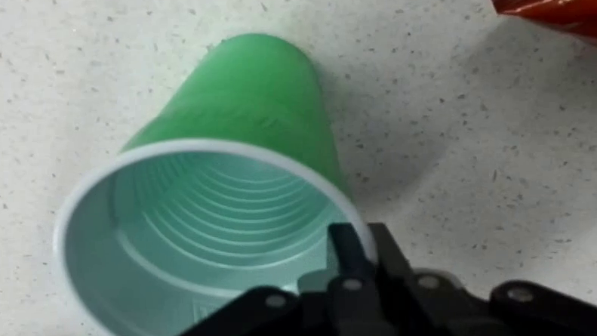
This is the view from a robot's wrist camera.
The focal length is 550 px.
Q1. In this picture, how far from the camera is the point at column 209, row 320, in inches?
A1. 4.3 inches

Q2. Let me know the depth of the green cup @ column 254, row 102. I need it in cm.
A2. 15.5 centimetres

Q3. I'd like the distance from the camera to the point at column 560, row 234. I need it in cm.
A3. 28.9 centimetres

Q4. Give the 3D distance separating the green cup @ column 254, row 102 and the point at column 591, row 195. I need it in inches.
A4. 7.7 inches

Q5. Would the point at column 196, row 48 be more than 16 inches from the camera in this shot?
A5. no

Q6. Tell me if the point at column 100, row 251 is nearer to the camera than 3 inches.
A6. no

